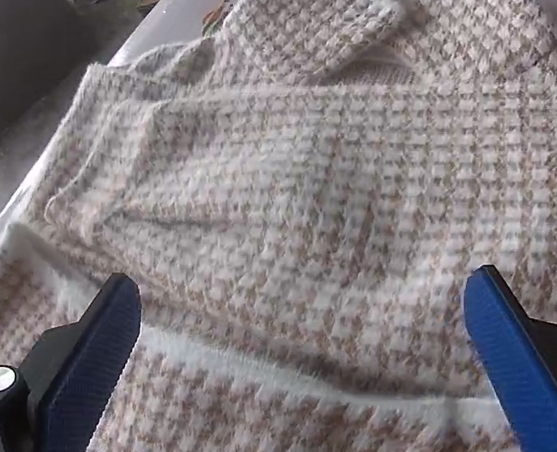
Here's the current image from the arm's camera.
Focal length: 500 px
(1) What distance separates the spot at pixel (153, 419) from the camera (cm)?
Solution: around 23.7 centimeters
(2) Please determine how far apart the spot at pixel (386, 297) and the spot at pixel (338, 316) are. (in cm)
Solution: around 2.3 centimeters
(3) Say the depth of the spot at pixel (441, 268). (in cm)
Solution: around 21.9 centimeters
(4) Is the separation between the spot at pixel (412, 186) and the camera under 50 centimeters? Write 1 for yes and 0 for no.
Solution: 1
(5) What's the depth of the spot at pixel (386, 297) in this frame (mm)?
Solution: around 224 millimeters
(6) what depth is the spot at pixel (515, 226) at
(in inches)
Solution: around 8.4 inches
